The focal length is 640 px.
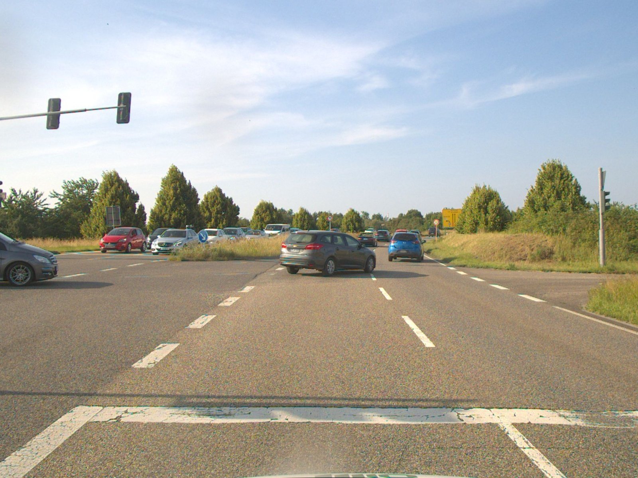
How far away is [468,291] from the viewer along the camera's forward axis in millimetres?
17181

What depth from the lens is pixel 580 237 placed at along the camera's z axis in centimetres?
3214

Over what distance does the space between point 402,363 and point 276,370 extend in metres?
1.54

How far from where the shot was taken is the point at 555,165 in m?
47.2

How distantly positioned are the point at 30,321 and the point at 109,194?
200 feet

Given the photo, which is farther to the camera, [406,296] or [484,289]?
[484,289]

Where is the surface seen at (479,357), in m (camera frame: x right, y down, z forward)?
(2.02, 1.41, 8.05)

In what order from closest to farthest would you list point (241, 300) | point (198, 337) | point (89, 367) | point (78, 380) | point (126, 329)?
point (78, 380), point (89, 367), point (198, 337), point (126, 329), point (241, 300)

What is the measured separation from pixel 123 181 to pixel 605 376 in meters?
68.5

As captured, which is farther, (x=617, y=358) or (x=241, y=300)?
(x=241, y=300)

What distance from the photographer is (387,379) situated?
22.1 feet

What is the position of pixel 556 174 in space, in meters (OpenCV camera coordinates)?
(17.41, -4.54, 46.95)

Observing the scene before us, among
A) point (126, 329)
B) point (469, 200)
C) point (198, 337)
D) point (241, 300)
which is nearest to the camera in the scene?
point (198, 337)

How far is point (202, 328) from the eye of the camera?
10.1m

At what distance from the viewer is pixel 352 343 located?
8887 mm

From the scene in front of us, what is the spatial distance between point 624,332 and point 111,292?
11.2 m

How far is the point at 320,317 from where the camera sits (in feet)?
37.9

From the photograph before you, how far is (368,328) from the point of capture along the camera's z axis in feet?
33.8

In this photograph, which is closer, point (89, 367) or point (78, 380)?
point (78, 380)

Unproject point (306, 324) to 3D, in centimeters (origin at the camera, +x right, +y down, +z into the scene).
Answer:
(-22, 135, 1068)

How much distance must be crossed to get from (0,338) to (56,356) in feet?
5.15

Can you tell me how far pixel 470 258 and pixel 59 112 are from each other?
21214mm

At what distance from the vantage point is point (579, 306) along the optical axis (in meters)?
14.1
